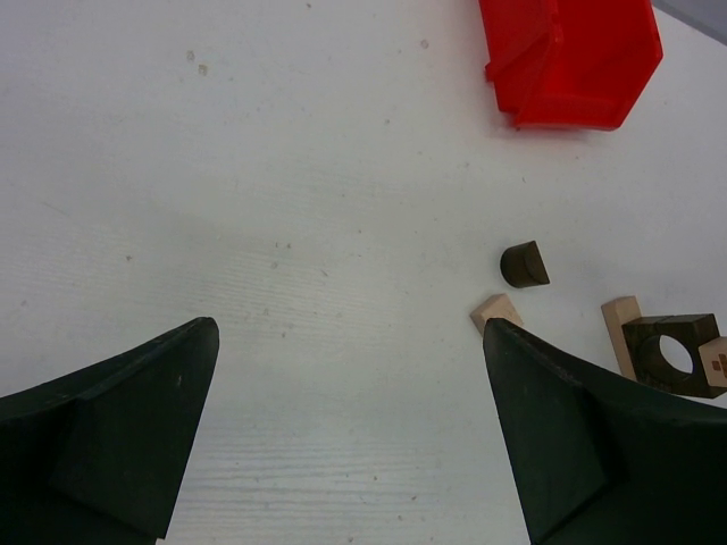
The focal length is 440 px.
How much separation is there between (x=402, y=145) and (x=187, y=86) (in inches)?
6.12

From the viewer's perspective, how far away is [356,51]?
336 mm

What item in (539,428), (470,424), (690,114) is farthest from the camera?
(690,114)

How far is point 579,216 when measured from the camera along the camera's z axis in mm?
409

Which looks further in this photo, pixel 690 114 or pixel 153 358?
pixel 690 114

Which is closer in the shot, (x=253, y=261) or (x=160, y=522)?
(x=160, y=522)

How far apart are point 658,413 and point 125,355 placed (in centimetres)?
11.0

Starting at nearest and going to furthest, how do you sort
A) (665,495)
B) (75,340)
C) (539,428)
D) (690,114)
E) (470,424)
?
(665,495), (539,428), (75,340), (470,424), (690,114)

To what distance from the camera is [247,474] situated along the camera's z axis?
26.5 centimetres

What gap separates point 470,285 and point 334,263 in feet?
0.371

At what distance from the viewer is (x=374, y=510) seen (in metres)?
0.293

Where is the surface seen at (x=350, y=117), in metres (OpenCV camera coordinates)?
(-0.015, -0.117, 0.326)

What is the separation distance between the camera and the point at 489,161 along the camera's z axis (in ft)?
1.227

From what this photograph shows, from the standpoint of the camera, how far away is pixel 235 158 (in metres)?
0.288

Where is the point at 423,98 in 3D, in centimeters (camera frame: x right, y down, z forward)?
(4.2, -14.3, 35.6)

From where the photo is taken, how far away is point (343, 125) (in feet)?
1.061

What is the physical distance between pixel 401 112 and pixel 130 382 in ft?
0.990

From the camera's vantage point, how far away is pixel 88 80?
0.260 metres

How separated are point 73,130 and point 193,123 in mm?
67

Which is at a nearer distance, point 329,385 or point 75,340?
point 75,340

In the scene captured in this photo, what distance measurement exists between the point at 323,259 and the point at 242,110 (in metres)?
0.113

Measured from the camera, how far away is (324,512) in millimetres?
280

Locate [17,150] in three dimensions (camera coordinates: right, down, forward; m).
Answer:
(-0.195, -0.069, 0.241)
